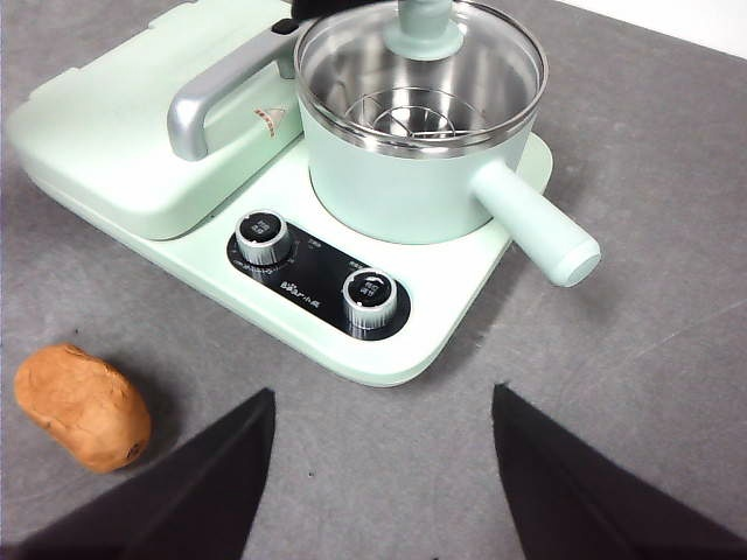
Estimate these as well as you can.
- With respect to the picture, does the knob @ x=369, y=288 head down or up to reach the lid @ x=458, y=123?
- Up
- To reach the potato, which way would the knob need to slide across the image, right or left?
- Left
- Tell me if the gripper is on the right or left side of the lid as shown in the photo.
- Left
